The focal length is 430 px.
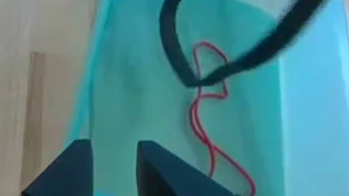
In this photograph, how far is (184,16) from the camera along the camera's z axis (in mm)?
380

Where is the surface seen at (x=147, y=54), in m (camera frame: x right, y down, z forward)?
(-0.022, -0.034, 0.342)

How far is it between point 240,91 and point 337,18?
0.301ft

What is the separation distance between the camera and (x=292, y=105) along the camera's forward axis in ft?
1.260

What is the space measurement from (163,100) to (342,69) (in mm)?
129

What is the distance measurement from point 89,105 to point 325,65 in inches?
7.32

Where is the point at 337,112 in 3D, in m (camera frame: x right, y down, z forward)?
(0.110, 0.010, 0.329)

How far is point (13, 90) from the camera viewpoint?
275 millimetres

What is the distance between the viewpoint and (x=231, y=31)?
398 mm

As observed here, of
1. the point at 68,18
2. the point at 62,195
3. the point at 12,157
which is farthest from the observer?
the point at 68,18

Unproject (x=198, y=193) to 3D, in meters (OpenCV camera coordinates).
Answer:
(0.004, 0.017, 0.080)

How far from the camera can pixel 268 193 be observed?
0.331 metres

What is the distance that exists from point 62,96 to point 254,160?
0.494 ft

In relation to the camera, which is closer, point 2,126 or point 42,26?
point 2,126

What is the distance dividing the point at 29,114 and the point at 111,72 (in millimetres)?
72

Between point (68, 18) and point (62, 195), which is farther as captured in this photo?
point (68, 18)

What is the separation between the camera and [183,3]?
387 millimetres

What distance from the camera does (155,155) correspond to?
0.322 feet

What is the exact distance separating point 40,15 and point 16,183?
130mm

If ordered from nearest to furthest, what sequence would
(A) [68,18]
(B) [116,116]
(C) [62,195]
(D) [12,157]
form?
(C) [62,195]
(D) [12,157]
(B) [116,116]
(A) [68,18]

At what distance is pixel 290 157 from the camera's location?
1.172 ft

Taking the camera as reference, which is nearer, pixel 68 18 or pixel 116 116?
pixel 116 116

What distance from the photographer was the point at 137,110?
31.4 centimetres
